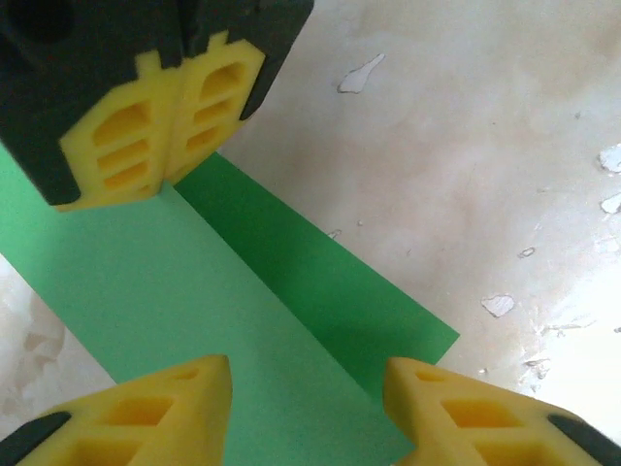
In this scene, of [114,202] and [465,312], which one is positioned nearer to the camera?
[114,202]

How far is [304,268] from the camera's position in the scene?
0.123m

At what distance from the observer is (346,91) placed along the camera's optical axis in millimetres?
119

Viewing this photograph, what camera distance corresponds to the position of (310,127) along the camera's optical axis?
123 millimetres

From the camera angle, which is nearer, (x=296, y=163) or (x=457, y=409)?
(x=457, y=409)

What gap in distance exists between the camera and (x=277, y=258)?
12.6 cm

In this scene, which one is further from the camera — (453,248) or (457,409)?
(453,248)

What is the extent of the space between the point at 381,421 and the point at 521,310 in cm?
5.4

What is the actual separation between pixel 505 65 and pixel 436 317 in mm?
73

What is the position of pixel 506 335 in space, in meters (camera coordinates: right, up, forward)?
(0.056, -0.028, 0.106)

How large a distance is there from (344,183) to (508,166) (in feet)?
0.152

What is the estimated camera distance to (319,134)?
0.401 ft

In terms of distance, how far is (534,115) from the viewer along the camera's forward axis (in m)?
0.102

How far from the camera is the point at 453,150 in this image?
0.109 meters

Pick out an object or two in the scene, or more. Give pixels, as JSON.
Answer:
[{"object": "green paper sheet", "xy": [195, 311]}]

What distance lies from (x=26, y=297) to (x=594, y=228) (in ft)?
0.706

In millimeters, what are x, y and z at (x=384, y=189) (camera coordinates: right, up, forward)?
(24, 14, 116)

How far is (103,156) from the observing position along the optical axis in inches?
2.53
